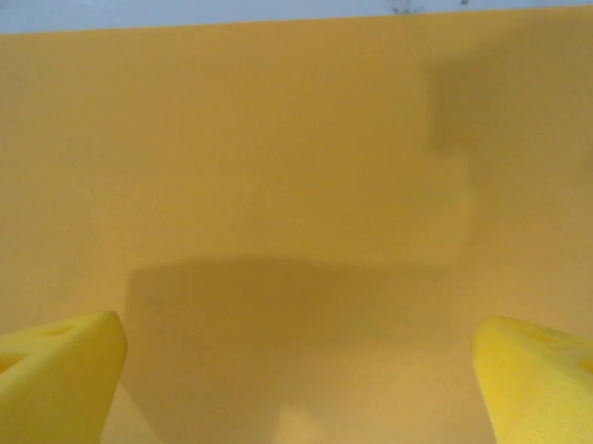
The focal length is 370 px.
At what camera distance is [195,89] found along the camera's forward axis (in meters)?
0.096

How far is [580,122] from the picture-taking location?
9.7cm

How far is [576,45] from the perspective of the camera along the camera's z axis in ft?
0.308

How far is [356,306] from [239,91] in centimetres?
6.7

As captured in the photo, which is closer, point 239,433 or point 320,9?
point 320,9

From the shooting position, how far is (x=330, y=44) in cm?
9.4

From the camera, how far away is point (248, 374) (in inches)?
4.32

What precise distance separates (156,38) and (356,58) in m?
0.052

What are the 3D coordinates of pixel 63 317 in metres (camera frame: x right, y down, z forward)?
(-0.068, 0.028, 0.107)

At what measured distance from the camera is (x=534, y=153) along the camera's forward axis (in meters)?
0.099

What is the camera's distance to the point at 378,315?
4.19 inches

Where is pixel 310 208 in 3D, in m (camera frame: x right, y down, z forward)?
(0.004, -0.004, 0.101)

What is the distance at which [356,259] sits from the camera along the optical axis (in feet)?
0.340

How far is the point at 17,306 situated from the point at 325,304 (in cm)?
9.0

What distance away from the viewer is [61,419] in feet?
0.235

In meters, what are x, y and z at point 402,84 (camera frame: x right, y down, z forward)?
(0.028, -0.036, 0.096)

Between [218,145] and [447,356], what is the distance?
89mm

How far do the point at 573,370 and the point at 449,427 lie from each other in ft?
0.197
